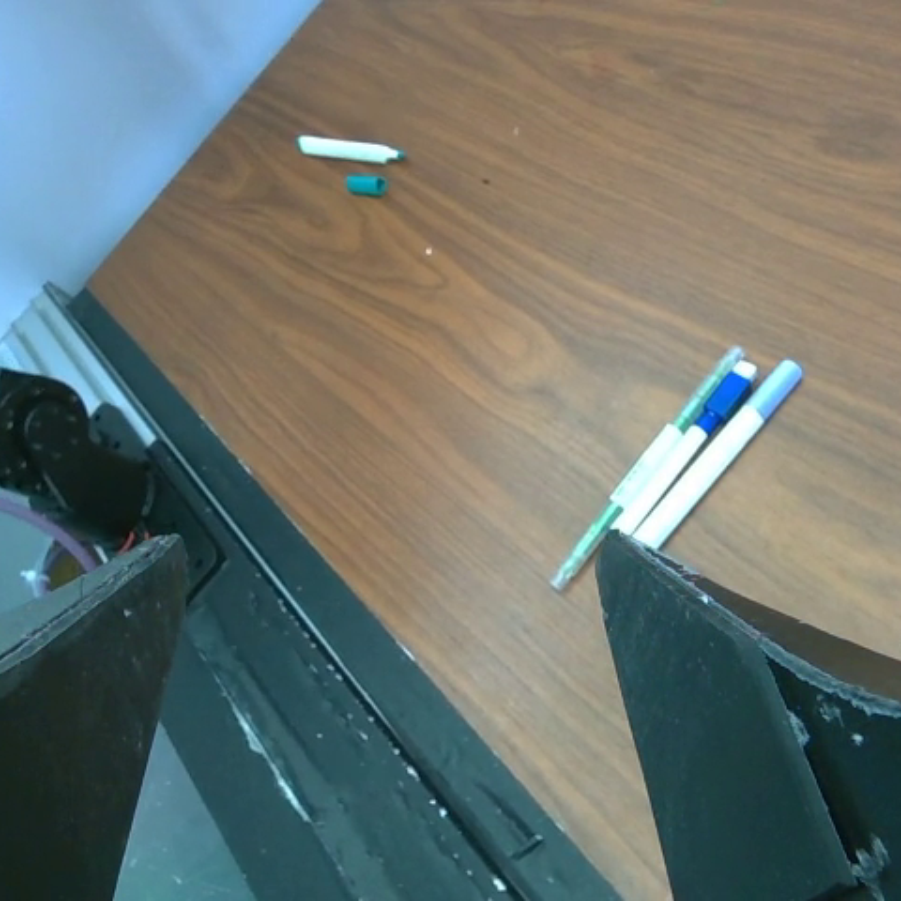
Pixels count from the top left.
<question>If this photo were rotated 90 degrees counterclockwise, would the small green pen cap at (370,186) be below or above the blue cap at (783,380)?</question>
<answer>Below</answer>
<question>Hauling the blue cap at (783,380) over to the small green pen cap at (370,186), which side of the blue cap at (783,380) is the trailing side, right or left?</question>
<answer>Right</answer>
